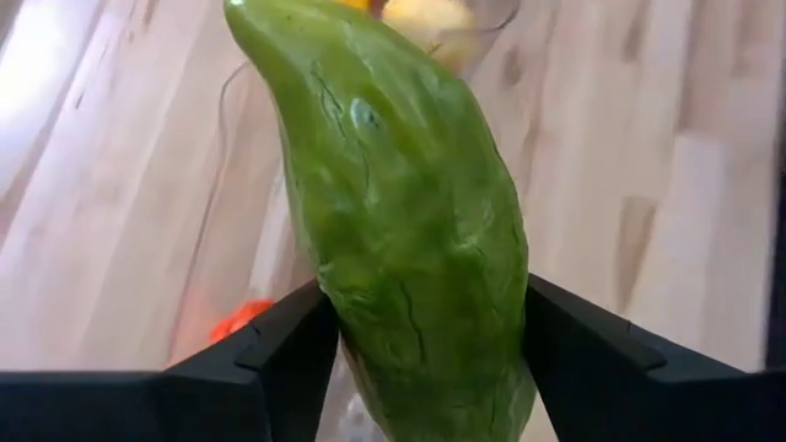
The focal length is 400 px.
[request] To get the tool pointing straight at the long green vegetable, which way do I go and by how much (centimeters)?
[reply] left: 0.8, up: 2.8
